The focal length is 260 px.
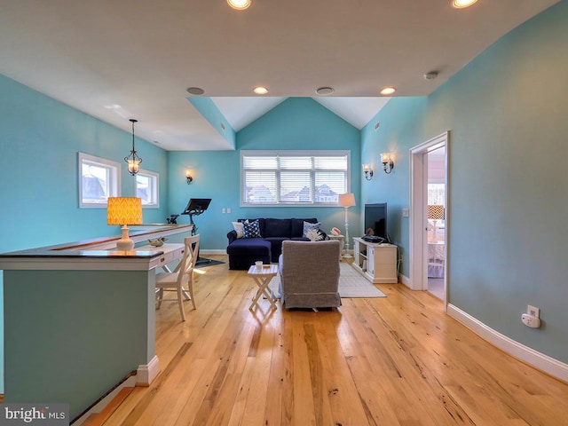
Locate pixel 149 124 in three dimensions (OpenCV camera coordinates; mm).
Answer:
(-2254, -1480, 4379)

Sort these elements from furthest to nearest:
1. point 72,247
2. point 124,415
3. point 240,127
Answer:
point 240,127 → point 72,247 → point 124,415

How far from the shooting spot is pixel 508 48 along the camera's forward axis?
2152mm

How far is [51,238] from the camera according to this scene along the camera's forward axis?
10.6ft

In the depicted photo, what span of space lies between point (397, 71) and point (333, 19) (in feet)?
3.54

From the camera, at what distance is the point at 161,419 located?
151 cm

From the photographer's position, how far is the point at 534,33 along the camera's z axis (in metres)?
1.95

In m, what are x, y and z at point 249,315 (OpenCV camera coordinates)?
(-0.39, 1.17, 2.97)

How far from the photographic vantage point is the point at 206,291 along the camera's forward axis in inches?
151

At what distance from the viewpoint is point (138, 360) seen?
185 centimetres

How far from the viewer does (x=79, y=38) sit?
6.77ft

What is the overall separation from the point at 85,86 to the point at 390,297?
4487 mm

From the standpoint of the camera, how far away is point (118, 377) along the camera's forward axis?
6.06 feet

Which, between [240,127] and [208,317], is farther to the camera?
[240,127]

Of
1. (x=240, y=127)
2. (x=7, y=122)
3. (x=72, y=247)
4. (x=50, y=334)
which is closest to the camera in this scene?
(x=50, y=334)

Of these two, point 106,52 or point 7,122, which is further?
point 7,122

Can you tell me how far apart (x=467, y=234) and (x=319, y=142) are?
458 centimetres

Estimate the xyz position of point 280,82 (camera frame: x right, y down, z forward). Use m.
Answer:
(-0.03, -1.42, 2.86)

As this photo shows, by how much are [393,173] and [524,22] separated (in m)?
2.62

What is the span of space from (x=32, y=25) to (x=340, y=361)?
3.42 meters

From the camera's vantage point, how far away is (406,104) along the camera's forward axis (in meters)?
3.96

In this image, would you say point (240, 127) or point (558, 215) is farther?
point (240, 127)

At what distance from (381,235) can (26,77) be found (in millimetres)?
5015
